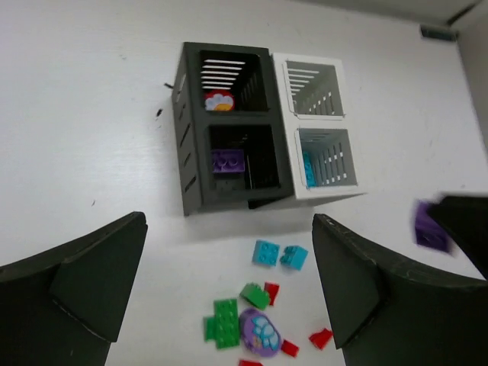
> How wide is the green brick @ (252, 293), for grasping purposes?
2.4 centimeters.
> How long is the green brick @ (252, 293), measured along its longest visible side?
3.8 centimeters.
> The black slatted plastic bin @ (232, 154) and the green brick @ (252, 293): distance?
19.2 centimeters.
